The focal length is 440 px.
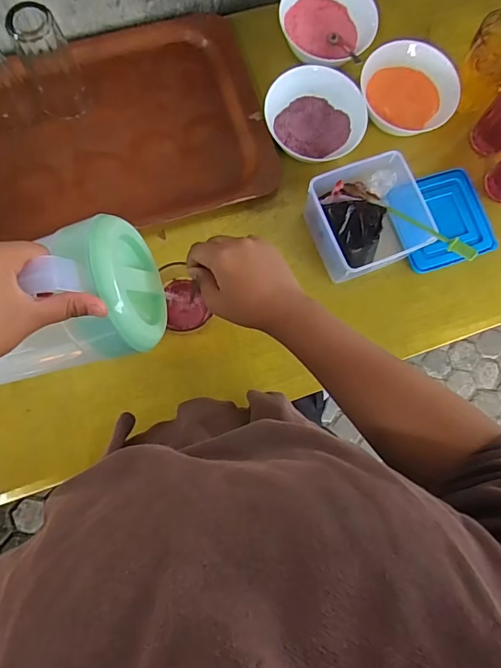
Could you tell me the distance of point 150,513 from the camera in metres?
0.22

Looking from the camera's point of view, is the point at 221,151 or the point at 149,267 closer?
the point at 149,267

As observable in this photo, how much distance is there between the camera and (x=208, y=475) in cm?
24.2

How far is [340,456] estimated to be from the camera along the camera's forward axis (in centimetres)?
26.9

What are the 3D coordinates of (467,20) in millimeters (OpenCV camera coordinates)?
(334, -482, 673)

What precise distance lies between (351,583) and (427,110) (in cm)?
68.1

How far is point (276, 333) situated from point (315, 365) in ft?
0.15

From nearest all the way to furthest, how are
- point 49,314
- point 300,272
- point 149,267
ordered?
point 49,314 → point 149,267 → point 300,272

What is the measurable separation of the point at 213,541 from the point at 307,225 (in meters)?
0.52

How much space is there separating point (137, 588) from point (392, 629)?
0.331ft

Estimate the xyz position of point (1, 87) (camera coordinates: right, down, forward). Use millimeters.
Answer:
(-332, -329, 583)

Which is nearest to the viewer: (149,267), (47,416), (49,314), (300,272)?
(49,314)

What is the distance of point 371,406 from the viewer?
1.216ft

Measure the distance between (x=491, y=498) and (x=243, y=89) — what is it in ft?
2.01

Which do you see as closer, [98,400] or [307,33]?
[98,400]

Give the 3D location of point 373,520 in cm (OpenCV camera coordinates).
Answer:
(5.7, 8.7, 20.3)

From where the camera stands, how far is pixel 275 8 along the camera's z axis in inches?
25.57

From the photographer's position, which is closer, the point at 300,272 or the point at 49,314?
the point at 49,314

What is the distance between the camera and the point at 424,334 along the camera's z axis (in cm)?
62.9

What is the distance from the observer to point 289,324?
0.40m

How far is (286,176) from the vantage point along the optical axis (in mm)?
644

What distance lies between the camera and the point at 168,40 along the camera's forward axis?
0.65 metres

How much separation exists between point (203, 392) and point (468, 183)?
19.79 inches
